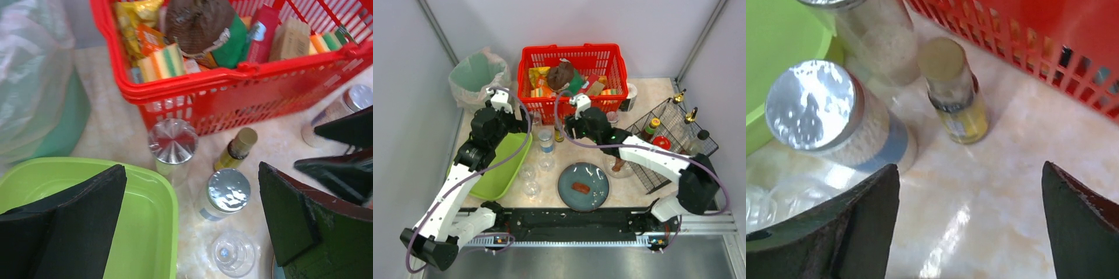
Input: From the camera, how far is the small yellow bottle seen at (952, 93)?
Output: The distance between the camera and the small yellow bottle seen at (952, 93) comes out to 21.5 cm.
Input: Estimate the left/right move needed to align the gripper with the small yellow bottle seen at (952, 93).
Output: I need to move sideways to line up with the small yellow bottle seen at (952, 93), and the move is 1.3 cm to the left.
